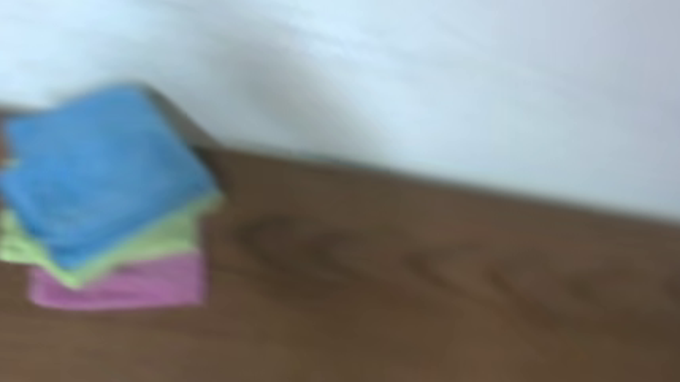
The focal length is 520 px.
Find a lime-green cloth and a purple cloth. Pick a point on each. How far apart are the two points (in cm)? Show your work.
Lime-green cloth: at (167, 238), depth: about 48.6 cm
Purple cloth: at (156, 282), depth: about 49.1 cm
Gap across the image: about 4.4 cm
Depth gap = 49.1 - 48.6 = 0.5 cm
Straight-line distance = sqrt(gap across the image^2 + depth gap^2) = sqrt(4.4^2 + 0.5^2) = 4.4 cm
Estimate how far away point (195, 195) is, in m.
0.47
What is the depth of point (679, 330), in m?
0.60
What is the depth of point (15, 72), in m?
0.54
